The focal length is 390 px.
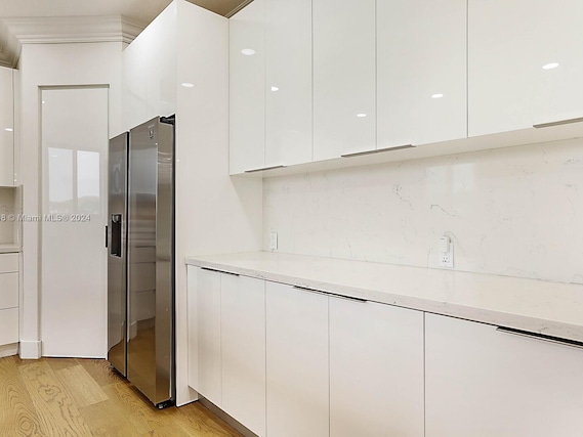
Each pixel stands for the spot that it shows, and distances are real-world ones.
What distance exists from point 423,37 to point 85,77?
2678mm

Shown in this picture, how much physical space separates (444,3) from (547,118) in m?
0.57

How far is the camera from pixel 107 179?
10.0 ft

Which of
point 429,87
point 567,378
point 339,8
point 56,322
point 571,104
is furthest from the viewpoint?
point 56,322

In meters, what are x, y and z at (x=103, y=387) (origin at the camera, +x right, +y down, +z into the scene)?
(-1.22, 1.10, 2.50)

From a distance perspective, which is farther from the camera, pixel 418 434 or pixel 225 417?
pixel 225 417

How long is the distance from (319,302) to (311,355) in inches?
8.6

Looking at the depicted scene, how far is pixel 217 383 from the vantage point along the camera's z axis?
205 centimetres

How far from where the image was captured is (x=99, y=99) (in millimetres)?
3056

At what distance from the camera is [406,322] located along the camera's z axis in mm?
1192

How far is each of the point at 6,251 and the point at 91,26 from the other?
1878 mm

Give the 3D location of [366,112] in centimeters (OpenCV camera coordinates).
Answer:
(32, -46, 168)

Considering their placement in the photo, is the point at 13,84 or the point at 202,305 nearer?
the point at 202,305

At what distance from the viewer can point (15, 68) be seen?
3.41m

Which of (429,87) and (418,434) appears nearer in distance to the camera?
(418,434)

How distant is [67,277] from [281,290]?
2.23m

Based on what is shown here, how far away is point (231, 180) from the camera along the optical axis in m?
2.49

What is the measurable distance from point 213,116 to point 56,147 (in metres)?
1.52

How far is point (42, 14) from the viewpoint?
2.87m

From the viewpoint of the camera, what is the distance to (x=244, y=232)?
255 cm

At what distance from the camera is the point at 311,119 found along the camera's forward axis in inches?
75.9

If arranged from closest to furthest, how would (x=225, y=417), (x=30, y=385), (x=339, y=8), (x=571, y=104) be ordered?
(x=571, y=104)
(x=339, y=8)
(x=225, y=417)
(x=30, y=385)

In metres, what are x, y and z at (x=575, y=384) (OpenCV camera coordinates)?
(0.64, 0.37, 0.88)
